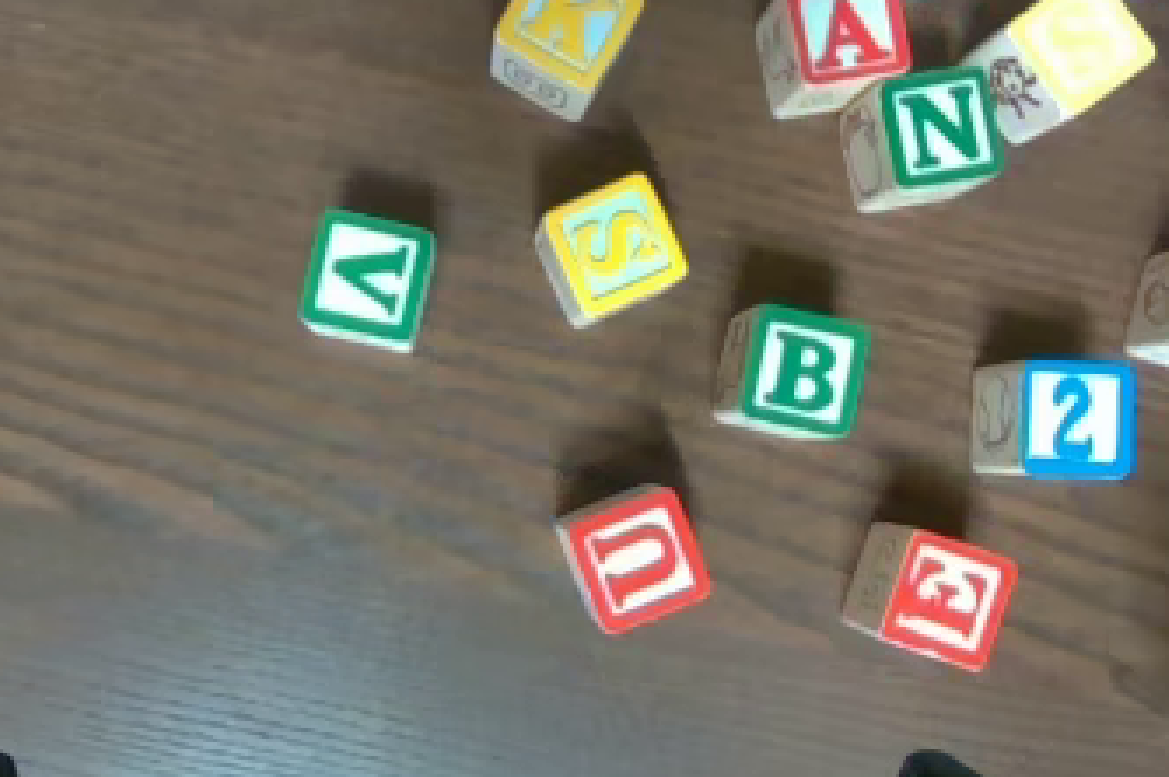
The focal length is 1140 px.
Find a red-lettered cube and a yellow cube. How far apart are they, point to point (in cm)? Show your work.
Red-lettered cube: pixel (628, 537), depth ≈ 29.3 cm
Yellow cube: pixel (614, 257), depth ≈ 29.5 cm
Gap in the image plane ≈ 7.2 cm
Depth gap = 29.5 - 29.3 = 0.2 cm
Distance = √(gap in the image plane² + depth gap²) = √(7.2² + 0.2²) = 7.2 cm
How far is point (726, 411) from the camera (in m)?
0.31
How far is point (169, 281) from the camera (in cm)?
32.4
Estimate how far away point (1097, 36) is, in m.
0.30
